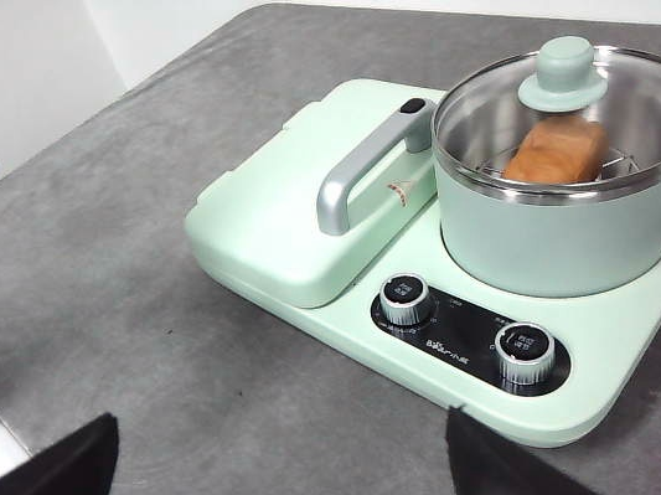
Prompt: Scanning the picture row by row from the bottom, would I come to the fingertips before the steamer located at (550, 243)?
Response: yes

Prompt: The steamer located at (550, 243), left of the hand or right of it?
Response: right

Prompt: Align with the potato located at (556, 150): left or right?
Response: right

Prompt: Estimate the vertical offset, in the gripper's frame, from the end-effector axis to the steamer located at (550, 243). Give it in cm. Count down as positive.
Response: 2.0

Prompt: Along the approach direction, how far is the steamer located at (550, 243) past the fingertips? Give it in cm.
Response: 22.1

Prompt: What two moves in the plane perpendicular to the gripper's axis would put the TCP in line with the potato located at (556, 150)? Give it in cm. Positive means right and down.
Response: (16.7, -3.1)

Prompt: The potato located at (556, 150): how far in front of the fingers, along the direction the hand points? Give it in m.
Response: 0.247

